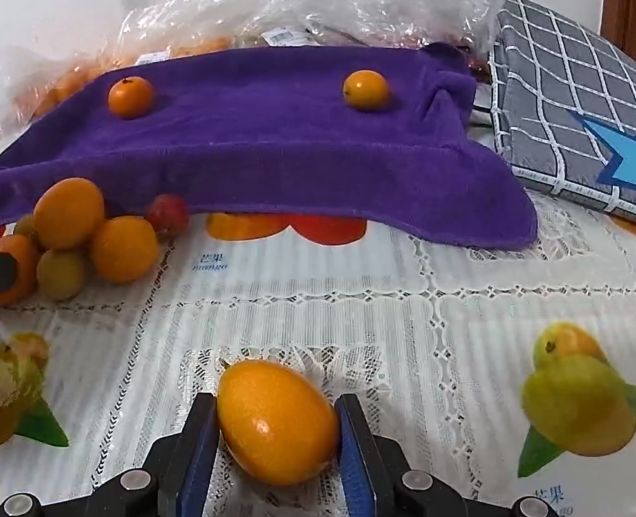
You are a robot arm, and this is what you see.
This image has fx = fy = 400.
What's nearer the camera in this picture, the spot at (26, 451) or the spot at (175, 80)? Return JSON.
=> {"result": "spot at (26, 451)"}
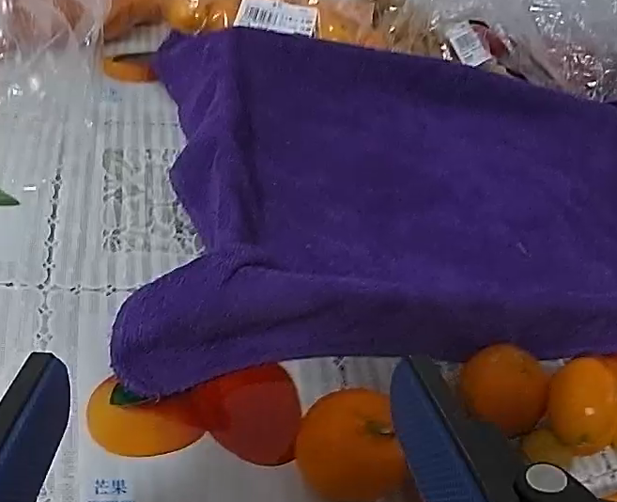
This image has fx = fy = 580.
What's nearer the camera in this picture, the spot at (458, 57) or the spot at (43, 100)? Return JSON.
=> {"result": "spot at (43, 100)"}
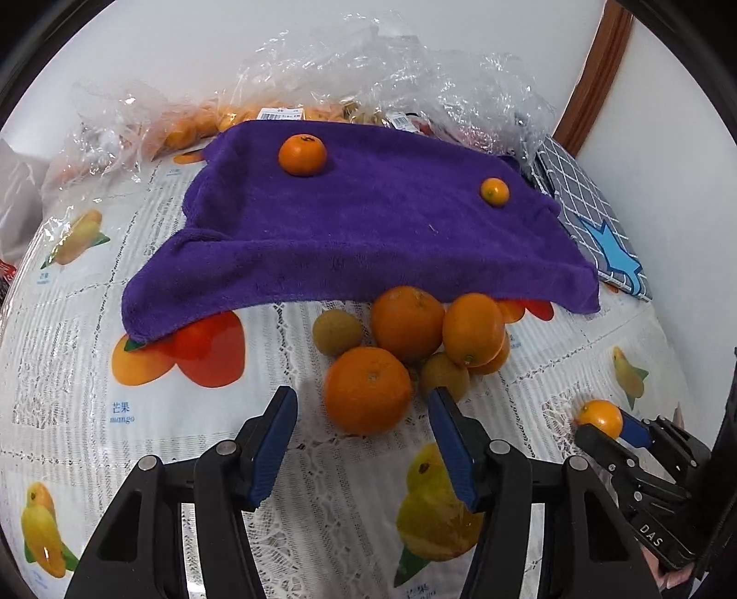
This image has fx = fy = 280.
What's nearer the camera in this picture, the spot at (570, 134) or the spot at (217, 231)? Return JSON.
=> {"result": "spot at (217, 231)"}
